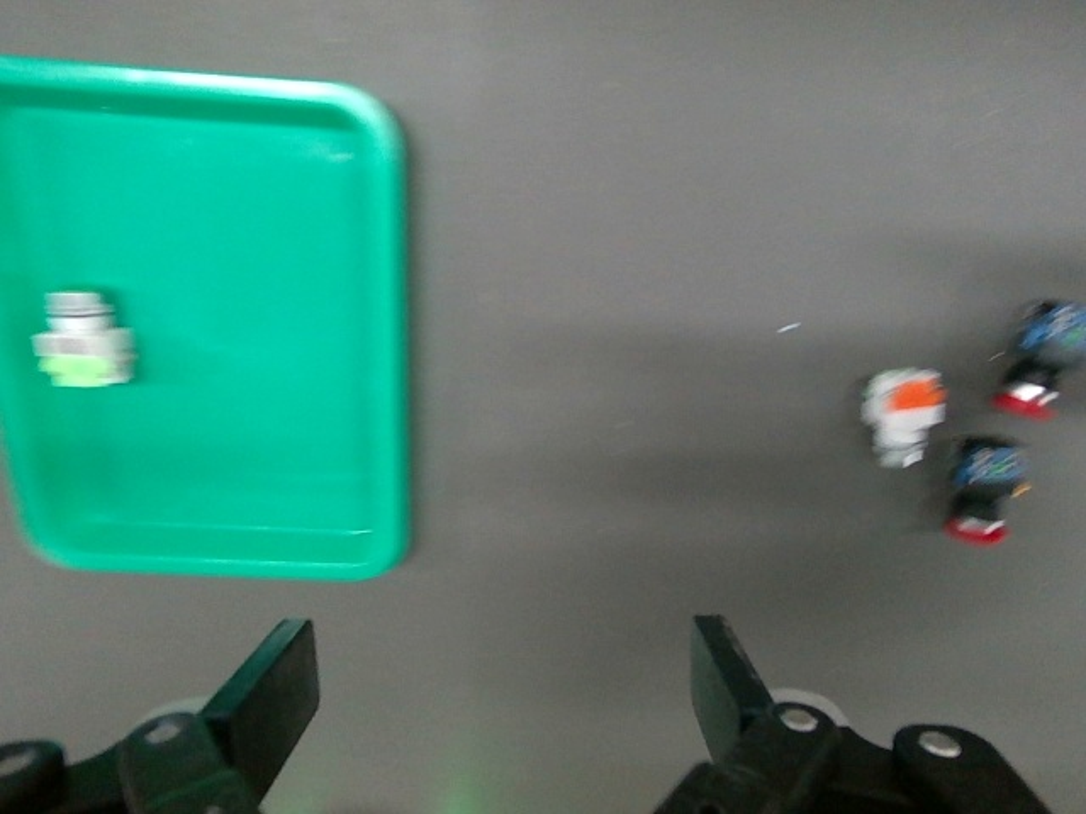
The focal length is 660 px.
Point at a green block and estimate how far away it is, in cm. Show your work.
Position in the image: (82, 338)
Edges: (83, 292), (83, 387)
Apparent size = 387 - 292 = 95 px
Actual size ≈ 6.1 cm
Distance = focal length · actual size / apparent size = 660 · 6.1 / 95 = 42.4 cm
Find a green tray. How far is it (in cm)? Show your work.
Position in the image: (236, 494)
Edges: (205, 75), (205, 574)
Apparent size = 574 - 75 = 499 px
Actual size ≈ 33.3 cm
Distance = focal length · actual size / apparent size = 660 · 33.3 / 499 = 44.0 cm
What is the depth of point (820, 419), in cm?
47.7
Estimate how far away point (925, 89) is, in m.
0.404
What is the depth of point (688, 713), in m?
0.566
